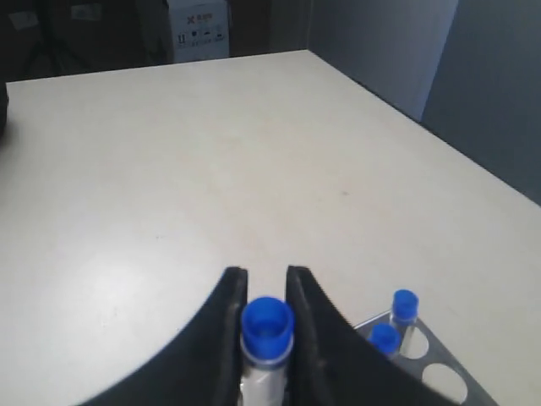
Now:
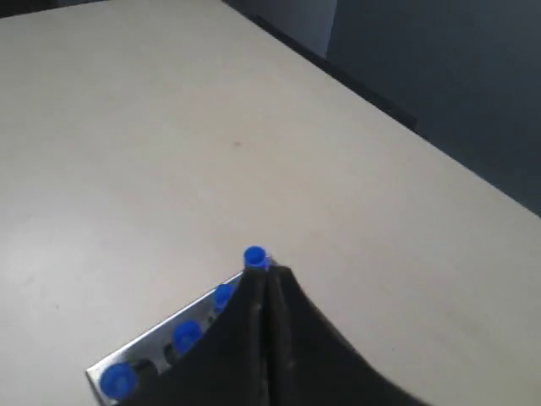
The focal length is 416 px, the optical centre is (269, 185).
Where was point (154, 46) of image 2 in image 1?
[269, 97]
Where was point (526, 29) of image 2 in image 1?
out of view
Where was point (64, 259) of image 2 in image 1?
[187, 281]
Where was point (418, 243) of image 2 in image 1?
out of view
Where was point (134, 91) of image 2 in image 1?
[251, 136]
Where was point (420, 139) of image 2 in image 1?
[540, 207]
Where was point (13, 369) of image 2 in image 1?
hidden
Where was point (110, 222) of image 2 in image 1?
[228, 252]
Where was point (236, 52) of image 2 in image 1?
[344, 108]
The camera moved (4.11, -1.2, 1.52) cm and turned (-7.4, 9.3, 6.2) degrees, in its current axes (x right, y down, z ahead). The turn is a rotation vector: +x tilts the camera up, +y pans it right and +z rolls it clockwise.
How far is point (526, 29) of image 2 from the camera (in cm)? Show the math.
Same point in image 1: out of view, so can't triangulate
Estimated depth ≈ 62.5 cm
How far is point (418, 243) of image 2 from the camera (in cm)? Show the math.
Same point in image 1: out of view, so can't triangulate
Estimated depth ≈ 37.9 cm
